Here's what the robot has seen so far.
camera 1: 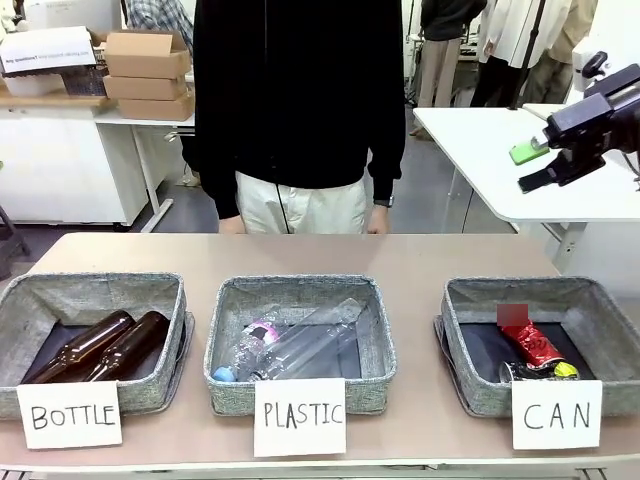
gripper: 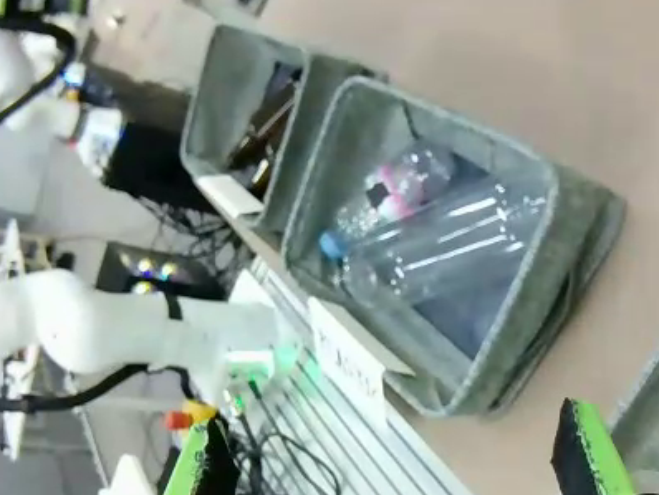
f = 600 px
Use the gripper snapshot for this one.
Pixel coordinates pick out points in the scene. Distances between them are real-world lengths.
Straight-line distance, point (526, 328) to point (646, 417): 0.118 metres.
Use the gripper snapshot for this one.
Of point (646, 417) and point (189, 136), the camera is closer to point (646, 417).
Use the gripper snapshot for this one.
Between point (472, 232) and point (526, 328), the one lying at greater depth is point (472, 232).
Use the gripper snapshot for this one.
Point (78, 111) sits 1.823 metres from the camera.
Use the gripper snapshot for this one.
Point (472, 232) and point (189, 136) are 0.510 metres apart.
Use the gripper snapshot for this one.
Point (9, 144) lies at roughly 4.926 metres from the camera.
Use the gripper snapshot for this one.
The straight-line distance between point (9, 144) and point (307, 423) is 5.101 metres.
